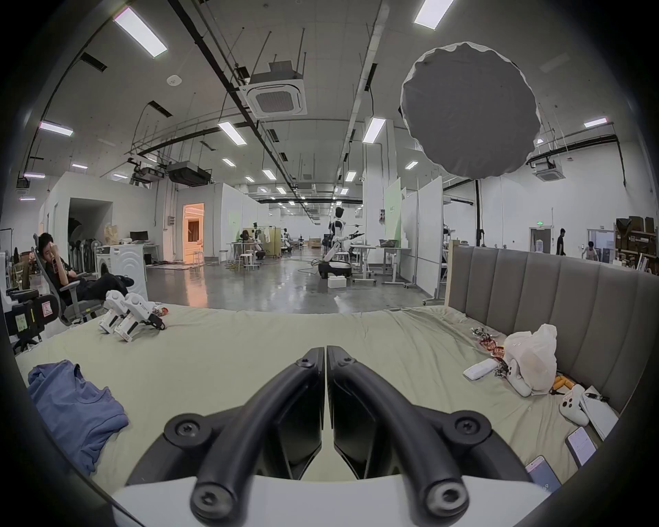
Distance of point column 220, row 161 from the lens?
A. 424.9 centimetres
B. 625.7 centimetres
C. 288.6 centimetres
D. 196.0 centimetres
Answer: B
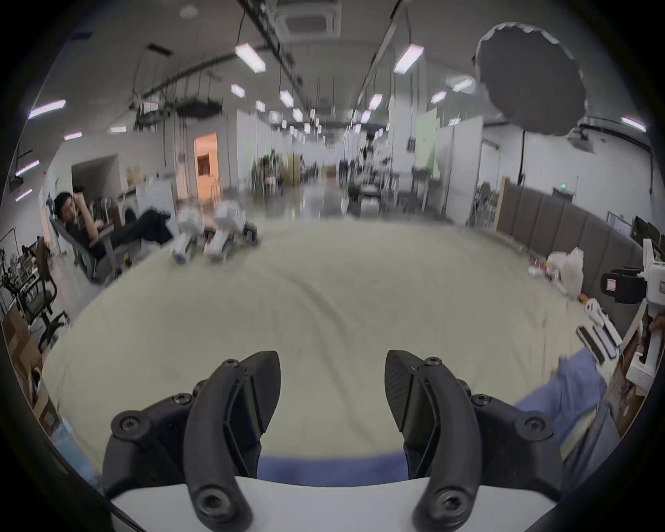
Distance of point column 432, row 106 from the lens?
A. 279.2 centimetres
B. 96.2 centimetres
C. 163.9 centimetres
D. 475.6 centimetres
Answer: D
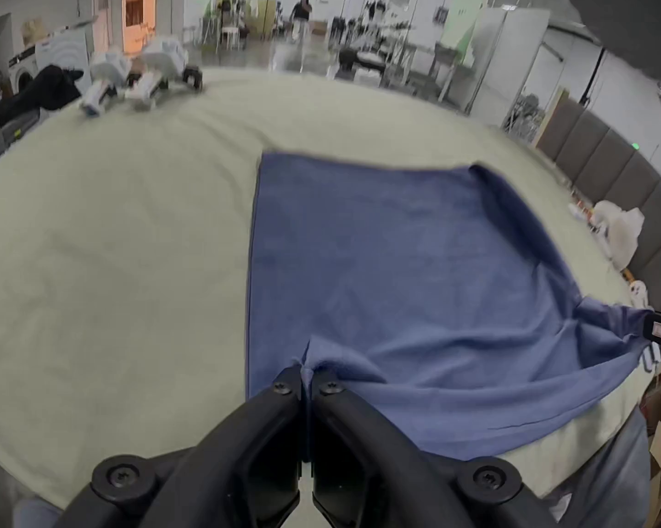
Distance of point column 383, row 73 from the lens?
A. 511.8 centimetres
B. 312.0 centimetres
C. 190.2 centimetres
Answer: B
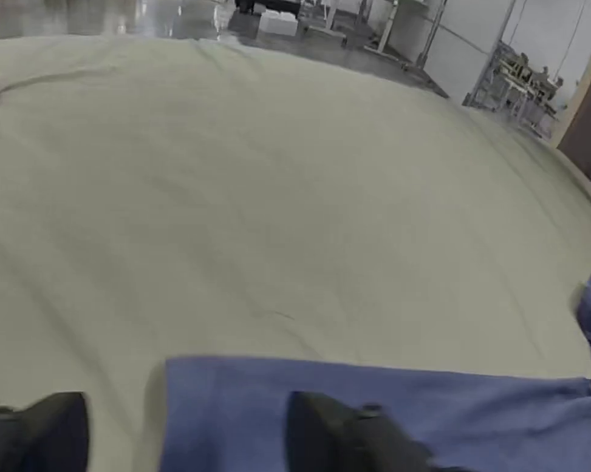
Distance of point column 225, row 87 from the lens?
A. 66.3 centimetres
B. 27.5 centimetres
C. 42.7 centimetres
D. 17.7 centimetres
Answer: C
